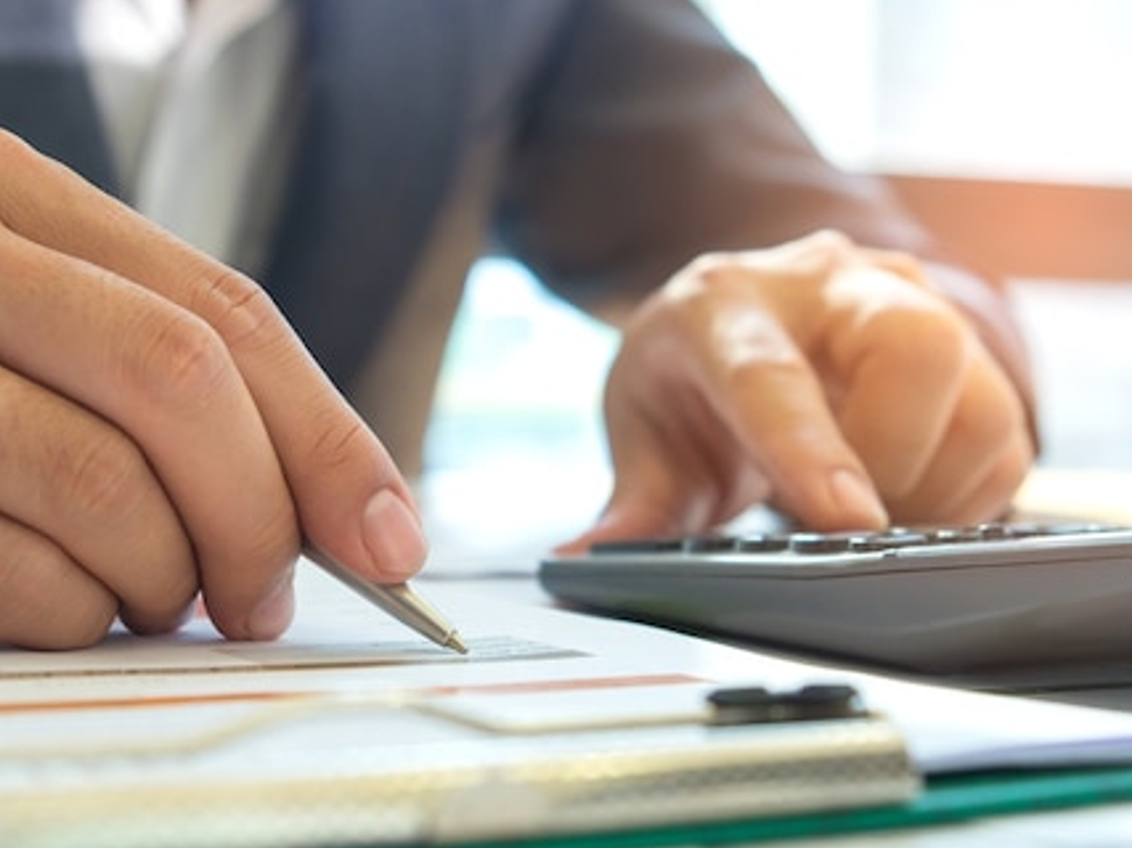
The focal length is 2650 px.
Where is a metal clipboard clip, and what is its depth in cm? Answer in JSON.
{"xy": [351, 783], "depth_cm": 29.0}
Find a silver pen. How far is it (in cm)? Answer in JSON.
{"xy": [391, 600], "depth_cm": 40.8}
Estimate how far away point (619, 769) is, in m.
0.300
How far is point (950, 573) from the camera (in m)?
0.404
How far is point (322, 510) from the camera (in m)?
0.407
